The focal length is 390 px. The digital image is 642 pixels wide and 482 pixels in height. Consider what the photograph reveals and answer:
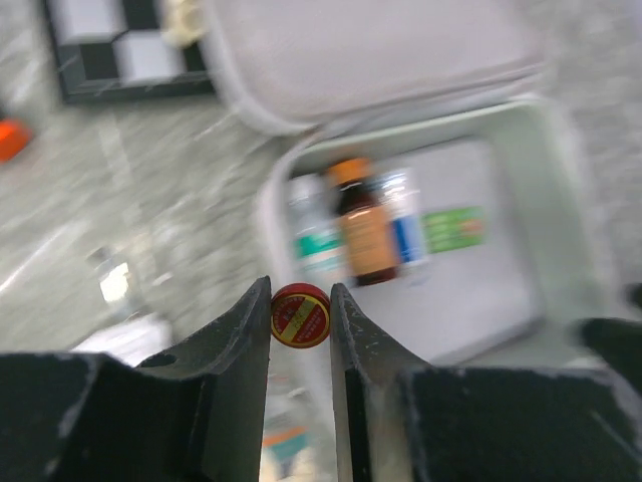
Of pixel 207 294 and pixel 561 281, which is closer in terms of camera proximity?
pixel 207 294

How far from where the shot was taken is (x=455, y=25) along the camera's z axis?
0.29 meters

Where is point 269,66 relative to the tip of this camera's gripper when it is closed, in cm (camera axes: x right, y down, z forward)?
(-2.6, -13.0, 9.9)

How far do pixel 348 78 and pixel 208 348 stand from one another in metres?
0.22

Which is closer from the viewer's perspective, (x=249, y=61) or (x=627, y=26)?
(x=249, y=61)

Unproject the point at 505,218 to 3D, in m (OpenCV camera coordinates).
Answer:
(0.183, -0.025, 0.386)

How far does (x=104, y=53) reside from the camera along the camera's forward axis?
286mm

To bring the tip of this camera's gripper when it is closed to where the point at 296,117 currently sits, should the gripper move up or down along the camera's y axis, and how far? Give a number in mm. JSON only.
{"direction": "up", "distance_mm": 95}

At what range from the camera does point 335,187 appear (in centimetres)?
32.2

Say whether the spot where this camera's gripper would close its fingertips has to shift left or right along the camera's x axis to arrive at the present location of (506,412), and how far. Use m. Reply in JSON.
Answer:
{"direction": "right", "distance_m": 0.021}

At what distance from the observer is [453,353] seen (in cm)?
35.9

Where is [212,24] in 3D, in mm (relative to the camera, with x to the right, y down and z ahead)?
(-70, -142, 253)

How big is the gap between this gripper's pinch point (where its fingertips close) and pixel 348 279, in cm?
15.3

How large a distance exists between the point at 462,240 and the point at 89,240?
307 millimetres

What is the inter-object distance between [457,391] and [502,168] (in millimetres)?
400

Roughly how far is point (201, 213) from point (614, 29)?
20.31 inches

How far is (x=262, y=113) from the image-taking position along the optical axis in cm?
24.5

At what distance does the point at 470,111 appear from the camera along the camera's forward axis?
0.30 meters

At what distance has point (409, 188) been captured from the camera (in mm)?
325

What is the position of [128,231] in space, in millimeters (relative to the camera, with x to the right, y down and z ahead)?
(-147, -9, 301)

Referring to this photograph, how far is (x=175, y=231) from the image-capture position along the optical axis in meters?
0.31

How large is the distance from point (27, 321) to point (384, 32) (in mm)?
329

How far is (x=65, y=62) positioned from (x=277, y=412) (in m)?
0.31

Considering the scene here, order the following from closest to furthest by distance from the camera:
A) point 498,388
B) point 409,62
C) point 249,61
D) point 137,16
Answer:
point 498,388, point 249,61, point 409,62, point 137,16

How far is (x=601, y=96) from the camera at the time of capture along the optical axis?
444mm

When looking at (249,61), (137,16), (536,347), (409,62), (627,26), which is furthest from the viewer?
(627,26)
